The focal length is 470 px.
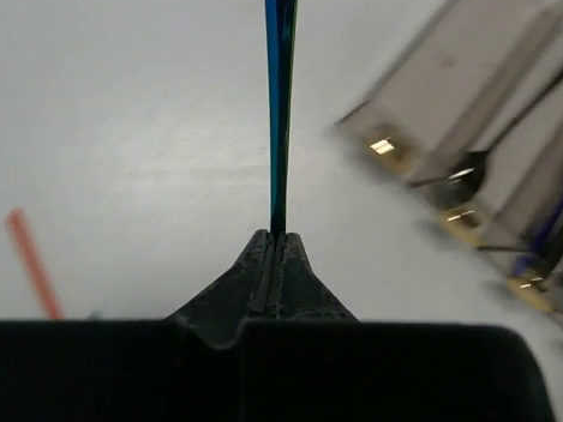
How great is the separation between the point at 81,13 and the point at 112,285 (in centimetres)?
19.9

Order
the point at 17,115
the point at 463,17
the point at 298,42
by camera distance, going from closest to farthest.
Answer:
the point at 17,115
the point at 298,42
the point at 463,17

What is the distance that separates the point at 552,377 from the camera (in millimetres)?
402

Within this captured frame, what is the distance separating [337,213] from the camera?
1.219 ft

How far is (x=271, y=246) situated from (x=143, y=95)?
25.9 cm

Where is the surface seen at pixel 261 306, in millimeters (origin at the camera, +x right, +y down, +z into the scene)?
(-4, 18, 88)

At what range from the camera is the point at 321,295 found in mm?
94

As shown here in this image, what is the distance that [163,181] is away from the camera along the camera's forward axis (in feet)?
1.138

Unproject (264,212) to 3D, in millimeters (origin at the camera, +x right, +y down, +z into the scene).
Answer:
(-13, 1, 361)

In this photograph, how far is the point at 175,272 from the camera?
0.346 metres

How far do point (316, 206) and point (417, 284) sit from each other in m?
0.105

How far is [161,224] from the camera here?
345 mm

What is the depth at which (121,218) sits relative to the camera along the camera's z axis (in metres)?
0.340

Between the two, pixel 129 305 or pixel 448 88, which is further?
pixel 448 88

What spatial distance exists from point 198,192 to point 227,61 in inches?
4.09

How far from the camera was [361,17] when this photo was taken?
0.384 m

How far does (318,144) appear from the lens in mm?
372

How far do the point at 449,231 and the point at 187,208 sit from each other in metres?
0.214

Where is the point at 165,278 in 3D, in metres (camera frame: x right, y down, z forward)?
(-0.083, 0.048, 0.344)

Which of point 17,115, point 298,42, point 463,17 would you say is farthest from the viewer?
point 463,17

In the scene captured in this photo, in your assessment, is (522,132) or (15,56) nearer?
(15,56)

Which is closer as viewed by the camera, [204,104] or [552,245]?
[204,104]

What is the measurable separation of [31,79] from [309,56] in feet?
0.675
